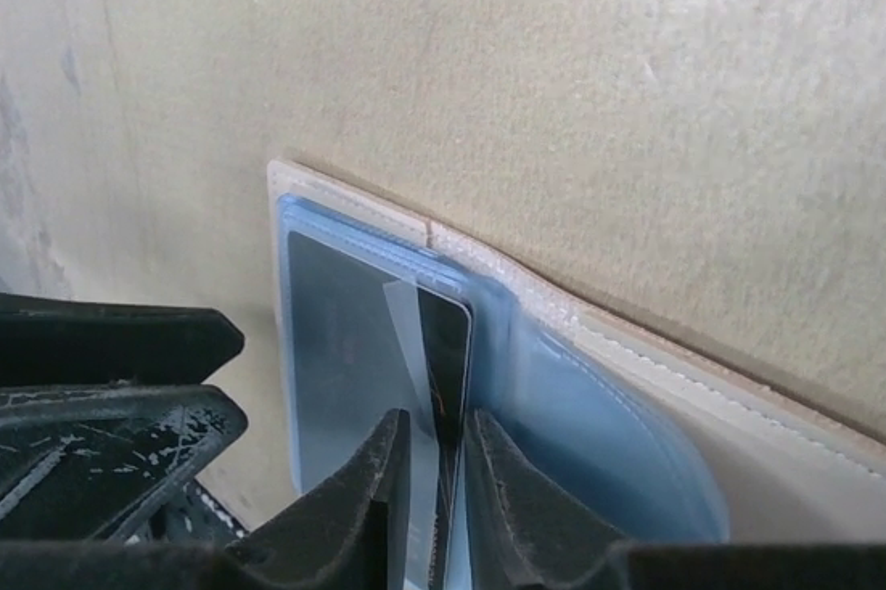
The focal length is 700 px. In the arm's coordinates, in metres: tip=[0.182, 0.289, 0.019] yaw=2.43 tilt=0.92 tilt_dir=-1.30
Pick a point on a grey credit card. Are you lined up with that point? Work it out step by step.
Grey credit card: pixel (381, 330)
Going straight down, the gripper lands at: (445, 416)
Gap right in the picture ~ -0.021 m
Gap up in the picture ~ 0.014 m
Picture right, in the arm's axes = (cos(yaw), sin(yaw)) = (cos(2.43), sin(2.43)) = (-0.757, 0.653)
Picture up, in the arm's axes = (-sin(yaw), cos(yaw)) = (-0.653, -0.757)
Move = gap right * picture right + gap up * picture up = -0.021 * (-0.757, 0.653) + 0.014 * (-0.653, -0.757) = (0.007, -0.024) m
New position = tip + move = (0.182, 0.289) + (0.007, -0.024) = (0.189, 0.265) m
Length of the move = sqrt(0.007**2 + (-0.024)**2) = 0.025 m
Lined up (within 0.02 m)? 0.025 >= 0.02, so no
